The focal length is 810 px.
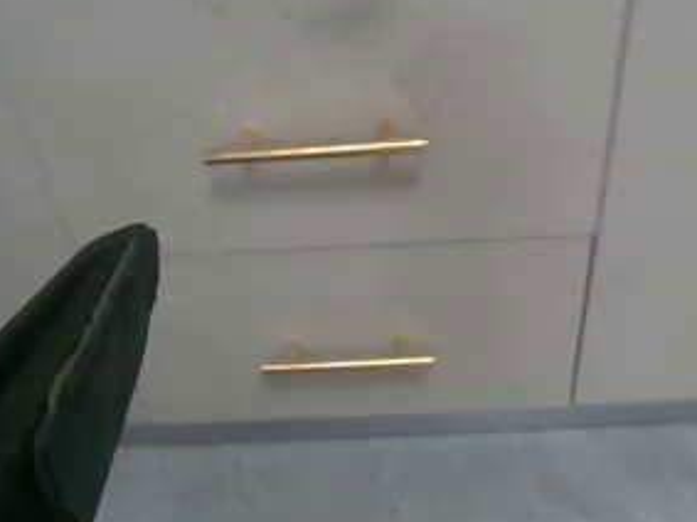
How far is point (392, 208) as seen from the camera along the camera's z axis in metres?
0.63

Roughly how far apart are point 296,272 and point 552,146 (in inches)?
9.28

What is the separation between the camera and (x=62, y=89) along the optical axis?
56.1 centimetres

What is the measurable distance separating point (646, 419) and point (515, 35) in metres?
0.52

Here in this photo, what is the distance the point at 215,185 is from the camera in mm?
618

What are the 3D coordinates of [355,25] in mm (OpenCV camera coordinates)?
(6, -151, 523)

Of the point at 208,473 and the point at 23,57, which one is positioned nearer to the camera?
the point at 23,57

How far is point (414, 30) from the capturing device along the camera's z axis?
525 millimetres

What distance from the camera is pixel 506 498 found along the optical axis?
2.745 ft

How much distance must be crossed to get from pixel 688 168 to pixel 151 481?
655 millimetres

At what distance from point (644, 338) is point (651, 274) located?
8.8cm

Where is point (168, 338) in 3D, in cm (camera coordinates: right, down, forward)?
(-16.2, 7.1, 74.8)

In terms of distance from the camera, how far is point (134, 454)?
3.069 ft

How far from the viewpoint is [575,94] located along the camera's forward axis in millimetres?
556

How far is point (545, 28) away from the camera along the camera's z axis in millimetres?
521

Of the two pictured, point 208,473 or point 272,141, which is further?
point 208,473

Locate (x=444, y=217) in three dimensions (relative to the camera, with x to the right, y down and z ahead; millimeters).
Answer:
(77, -34, 637)

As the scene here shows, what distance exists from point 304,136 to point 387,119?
61 mm

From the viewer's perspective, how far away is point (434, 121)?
573mm

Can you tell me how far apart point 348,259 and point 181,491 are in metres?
0.39

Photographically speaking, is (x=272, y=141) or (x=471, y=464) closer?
(x=272, y=141)
